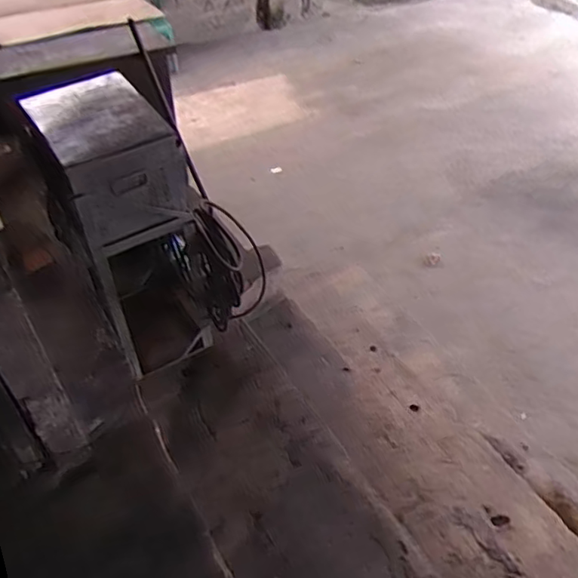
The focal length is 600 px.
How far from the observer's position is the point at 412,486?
211.7 centimetres

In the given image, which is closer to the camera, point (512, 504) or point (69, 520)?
point (69, 520)

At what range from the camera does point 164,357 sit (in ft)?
6.995

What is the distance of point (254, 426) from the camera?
2001mm

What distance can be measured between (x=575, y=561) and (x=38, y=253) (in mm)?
2118

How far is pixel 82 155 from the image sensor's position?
146.2 cm

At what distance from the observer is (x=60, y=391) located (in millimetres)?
1443

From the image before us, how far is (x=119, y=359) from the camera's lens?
1.537 metres

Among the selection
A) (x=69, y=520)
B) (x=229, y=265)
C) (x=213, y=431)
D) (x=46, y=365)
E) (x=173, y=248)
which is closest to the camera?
(x=46, y=365)

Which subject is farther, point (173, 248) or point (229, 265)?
point (173, 248)

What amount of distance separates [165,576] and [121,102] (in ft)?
3.908

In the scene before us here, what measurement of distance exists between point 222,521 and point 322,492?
0.314m

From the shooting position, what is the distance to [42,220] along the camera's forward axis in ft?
5.885

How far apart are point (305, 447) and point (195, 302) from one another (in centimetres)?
64.5

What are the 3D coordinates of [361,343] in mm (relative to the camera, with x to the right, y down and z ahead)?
(331, 249, 2731)

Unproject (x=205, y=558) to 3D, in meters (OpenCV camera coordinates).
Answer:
(-0.203, 0.656, 1.466)

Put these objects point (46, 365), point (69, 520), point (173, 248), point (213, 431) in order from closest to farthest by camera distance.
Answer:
point (46, 365) < point (69, 520) < point (213, 431) < point (173, 248)

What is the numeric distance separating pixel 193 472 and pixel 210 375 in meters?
0.353

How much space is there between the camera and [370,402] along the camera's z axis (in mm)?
2318

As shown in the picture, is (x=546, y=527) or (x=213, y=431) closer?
(x=213, y=431)

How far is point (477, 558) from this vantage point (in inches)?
77.44

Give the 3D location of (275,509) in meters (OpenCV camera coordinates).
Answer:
(-0.040, 0.666, 1.814)

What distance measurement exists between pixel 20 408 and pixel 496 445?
6.702 feet
